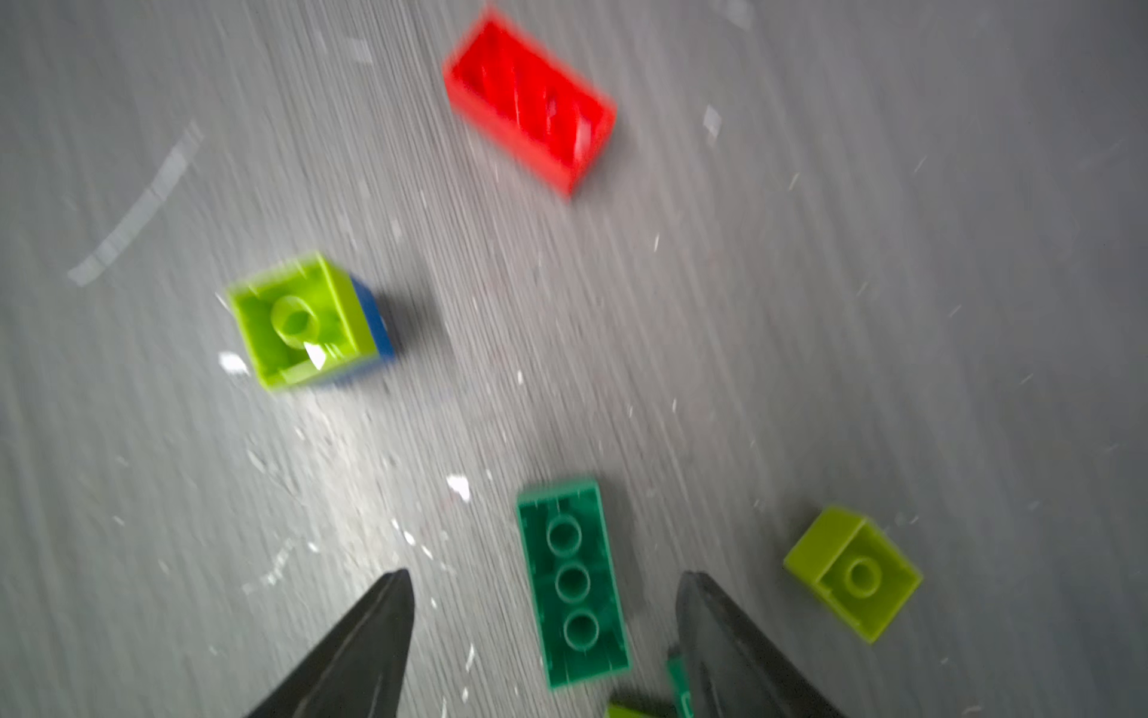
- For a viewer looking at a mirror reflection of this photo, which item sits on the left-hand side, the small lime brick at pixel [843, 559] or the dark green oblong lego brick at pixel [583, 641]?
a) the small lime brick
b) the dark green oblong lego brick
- a)
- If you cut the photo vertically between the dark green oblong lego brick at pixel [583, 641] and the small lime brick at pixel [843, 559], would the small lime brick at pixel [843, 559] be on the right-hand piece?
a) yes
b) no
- a)
